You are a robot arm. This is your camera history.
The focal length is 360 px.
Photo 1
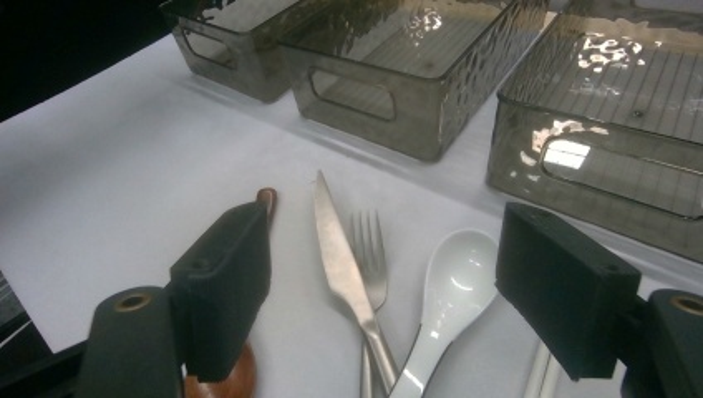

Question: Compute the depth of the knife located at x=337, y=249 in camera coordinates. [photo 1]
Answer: 230 millimetres

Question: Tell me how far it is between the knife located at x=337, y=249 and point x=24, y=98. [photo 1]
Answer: 589 millimetres

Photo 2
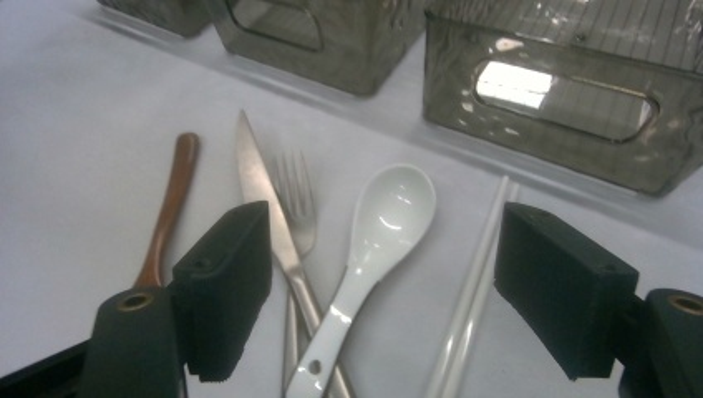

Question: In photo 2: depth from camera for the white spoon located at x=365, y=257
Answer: 187 millimetres

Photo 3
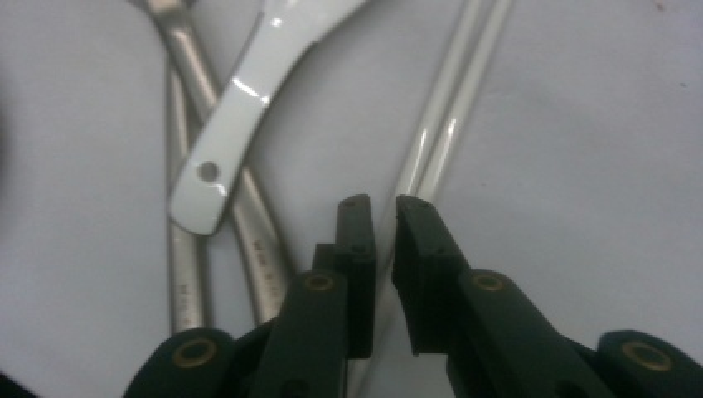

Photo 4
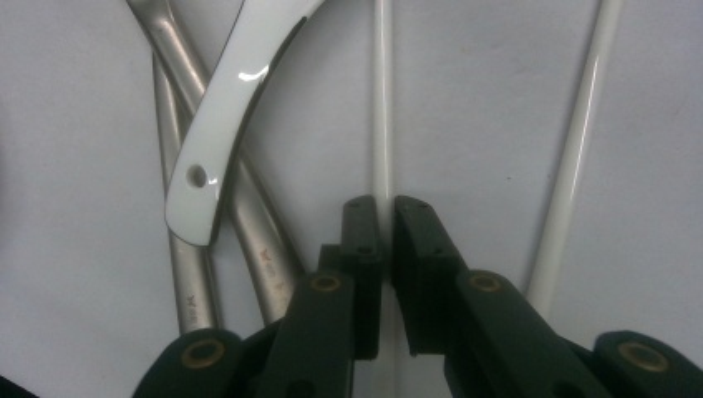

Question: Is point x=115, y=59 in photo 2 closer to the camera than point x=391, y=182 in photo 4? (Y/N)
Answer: N

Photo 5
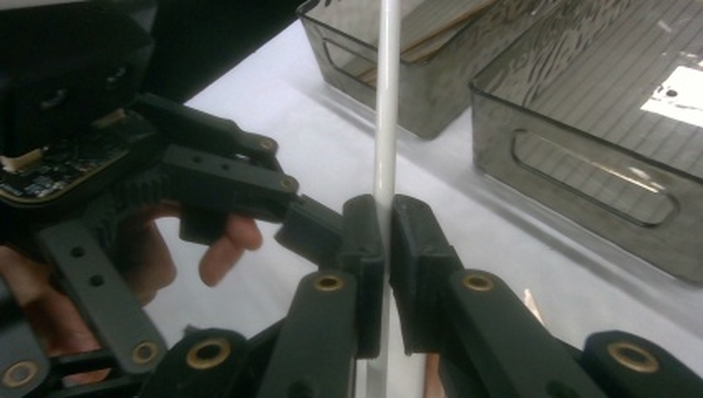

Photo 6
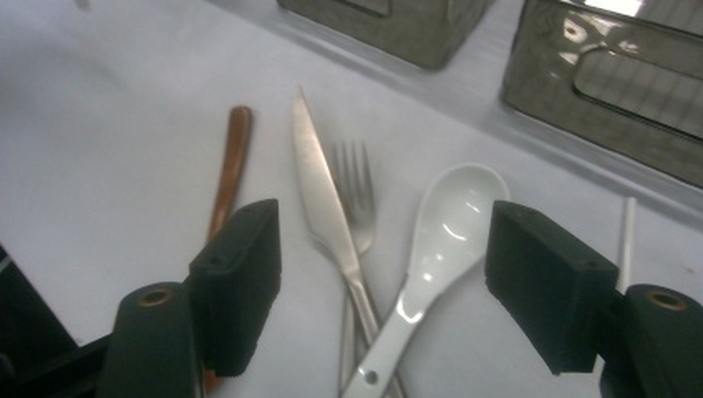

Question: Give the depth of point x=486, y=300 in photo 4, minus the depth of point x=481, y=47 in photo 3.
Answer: -59 millimetres

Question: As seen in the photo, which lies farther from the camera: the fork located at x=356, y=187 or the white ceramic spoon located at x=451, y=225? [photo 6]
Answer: the fork

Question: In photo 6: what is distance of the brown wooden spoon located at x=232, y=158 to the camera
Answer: 230 millimetres

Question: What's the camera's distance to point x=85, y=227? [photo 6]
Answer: 237 millimetres

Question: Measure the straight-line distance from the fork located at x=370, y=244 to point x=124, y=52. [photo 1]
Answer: 576 millimetres

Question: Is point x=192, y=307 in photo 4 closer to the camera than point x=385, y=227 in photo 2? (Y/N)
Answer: Y

